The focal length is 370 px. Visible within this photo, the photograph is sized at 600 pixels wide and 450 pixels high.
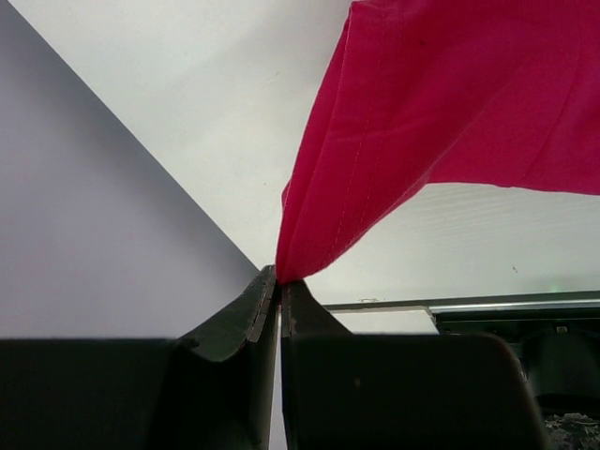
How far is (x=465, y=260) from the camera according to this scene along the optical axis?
28.2cm

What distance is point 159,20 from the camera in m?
0.207

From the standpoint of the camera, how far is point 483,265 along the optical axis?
280mm

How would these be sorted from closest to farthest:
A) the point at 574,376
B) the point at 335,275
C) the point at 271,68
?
the point at 271,68
the point at 574,376
the point at 335,275

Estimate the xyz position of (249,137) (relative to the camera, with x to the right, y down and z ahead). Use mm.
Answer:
(-32, -65, 253)

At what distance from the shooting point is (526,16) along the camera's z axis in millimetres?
147

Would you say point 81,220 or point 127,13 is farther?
point 81,220

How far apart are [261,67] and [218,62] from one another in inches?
1.06

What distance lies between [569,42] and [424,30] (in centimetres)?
6.1

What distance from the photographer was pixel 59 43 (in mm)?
240

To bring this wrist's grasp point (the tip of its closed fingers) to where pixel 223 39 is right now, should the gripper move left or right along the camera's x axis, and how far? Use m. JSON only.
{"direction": "left", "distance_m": 0.036}

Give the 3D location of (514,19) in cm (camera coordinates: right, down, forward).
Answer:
(8.9, -8.7, 14.8)

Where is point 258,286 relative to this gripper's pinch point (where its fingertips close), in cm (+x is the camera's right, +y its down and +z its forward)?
(-0.7, 0.1, -3.2)

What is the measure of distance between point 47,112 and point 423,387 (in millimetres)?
317

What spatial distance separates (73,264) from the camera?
26.4 centimetres

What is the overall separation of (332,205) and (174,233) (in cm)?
24.6

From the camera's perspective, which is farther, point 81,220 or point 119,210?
point 119,210

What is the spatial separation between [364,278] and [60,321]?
0.798ft

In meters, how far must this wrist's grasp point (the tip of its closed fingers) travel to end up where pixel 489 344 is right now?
0.117

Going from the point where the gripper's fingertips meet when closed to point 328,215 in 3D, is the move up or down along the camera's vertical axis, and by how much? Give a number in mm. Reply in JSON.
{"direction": "up", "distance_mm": 22}

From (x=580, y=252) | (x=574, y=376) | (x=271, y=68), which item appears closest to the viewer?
(x=271, y=68)

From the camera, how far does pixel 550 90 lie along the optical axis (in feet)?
0.540

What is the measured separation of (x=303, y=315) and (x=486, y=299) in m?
0.273

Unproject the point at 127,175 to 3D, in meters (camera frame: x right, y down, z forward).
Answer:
(-0.142, -0.047, 0.308)

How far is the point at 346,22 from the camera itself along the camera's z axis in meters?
0.176

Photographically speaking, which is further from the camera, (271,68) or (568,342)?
(568,342)

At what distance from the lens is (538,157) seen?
0.613 ft
